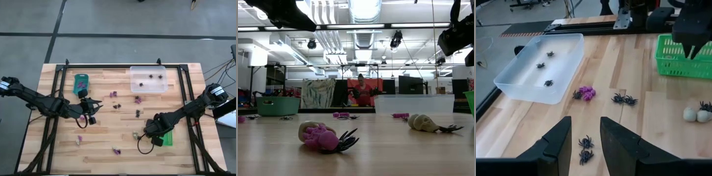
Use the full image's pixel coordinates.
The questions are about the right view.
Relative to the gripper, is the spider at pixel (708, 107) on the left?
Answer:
No
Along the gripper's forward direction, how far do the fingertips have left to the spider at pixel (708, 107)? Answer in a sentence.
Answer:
The spider at pixel (708, 107) is 20.1 centimetres ahead.
